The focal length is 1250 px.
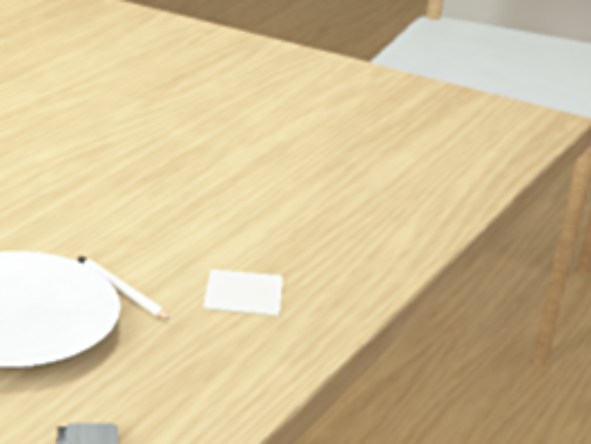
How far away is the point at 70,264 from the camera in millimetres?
939

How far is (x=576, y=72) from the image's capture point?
91.25 inches

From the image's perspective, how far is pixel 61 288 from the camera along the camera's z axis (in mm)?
921

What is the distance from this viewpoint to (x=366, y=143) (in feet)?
3.987

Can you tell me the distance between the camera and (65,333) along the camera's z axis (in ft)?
2.867

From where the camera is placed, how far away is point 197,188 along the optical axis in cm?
110.4

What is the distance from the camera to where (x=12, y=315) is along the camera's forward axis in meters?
0.889
